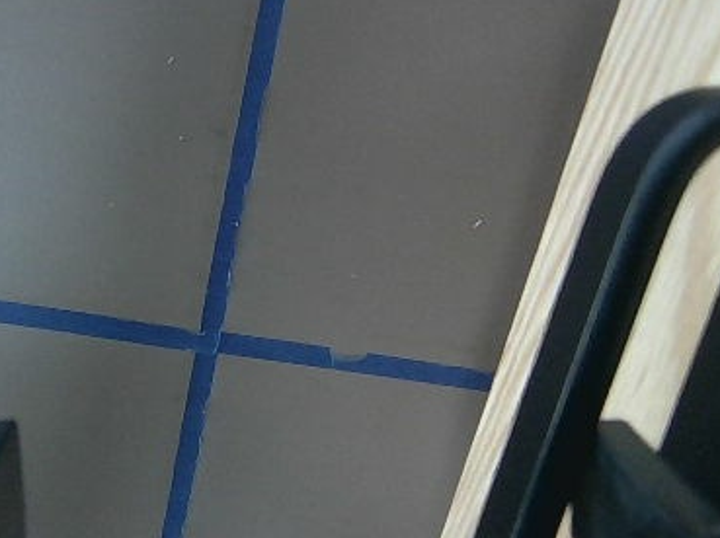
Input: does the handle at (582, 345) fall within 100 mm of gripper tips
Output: Yes.
